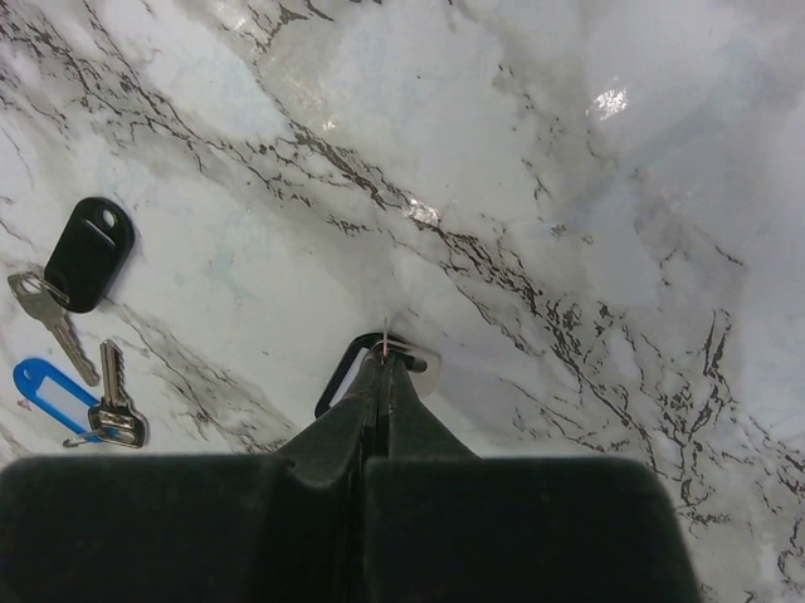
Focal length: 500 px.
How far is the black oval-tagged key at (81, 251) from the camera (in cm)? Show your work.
Real span ≈ 2.4 cm
Endpoints: (59, 240), (119, 270)
Span in the image = √((119 - 59)² + (270 - 240)²) = 67 px
Distance from the camera = focal length · real span / span in the image = 500 · 2.4 / 67 = 17.9 cm
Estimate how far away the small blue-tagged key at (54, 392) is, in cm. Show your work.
Real span ≈ 3.6 cm
Endpoints: (18, 365), (87, 417)
Span in the image = √((87 - 18)² + (417 - 365)²) = 86 px
Distance from the camera = focal length · real span / span in the image = 500 · 3.6 / 86 = 20.9 cm
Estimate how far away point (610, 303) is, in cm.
13.7
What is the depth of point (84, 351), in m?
0.198
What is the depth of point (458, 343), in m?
0.154
